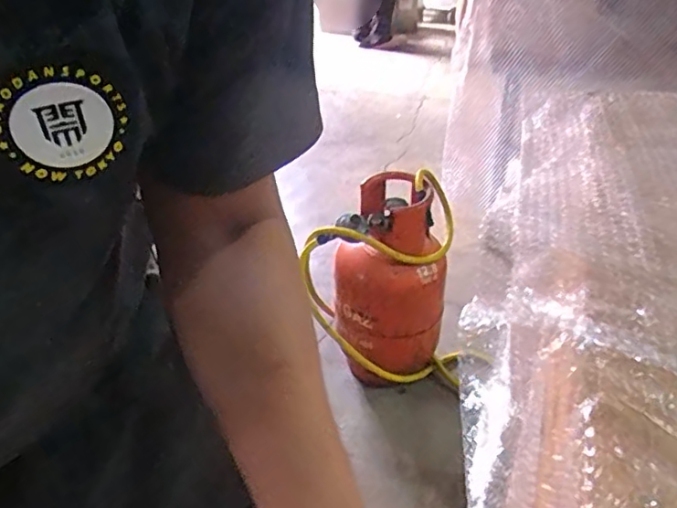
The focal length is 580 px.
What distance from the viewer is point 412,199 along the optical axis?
4.640 feet

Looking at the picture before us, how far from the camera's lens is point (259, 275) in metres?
0.389

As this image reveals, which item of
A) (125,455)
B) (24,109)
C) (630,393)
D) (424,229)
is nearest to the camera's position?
(24,109)

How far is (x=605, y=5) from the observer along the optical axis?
135.8 cm

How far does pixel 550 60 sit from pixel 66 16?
1465 millimetres

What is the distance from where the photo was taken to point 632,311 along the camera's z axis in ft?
1.334

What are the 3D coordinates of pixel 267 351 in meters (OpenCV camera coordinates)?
(-0.046, 0.063, 0.377)

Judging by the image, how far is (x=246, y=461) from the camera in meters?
0.368

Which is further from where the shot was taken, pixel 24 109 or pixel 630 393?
pixel 630 393

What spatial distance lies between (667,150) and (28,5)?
0.615 m

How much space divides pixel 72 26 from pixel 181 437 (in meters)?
0.454

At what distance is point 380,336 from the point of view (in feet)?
4.779

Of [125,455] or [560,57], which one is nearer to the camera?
[125,455]

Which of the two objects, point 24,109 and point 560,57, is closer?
point 24,109

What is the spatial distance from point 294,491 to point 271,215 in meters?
0.180

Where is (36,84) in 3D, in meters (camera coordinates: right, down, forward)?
(-0.114, -0.064, 0.223)

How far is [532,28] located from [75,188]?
4.799ft

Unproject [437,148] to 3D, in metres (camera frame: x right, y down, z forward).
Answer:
(0.467, -0.498, 2.725)

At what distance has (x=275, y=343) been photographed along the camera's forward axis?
377 millimetres

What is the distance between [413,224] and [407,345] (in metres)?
0.347

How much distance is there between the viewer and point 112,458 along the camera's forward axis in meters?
0.533

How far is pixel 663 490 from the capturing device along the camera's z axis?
30.4 centimetres

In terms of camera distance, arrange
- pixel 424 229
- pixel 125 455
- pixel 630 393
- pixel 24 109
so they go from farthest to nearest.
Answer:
pixel 424 229
pixel 125 455
pixel 630 393
pixel 24 109
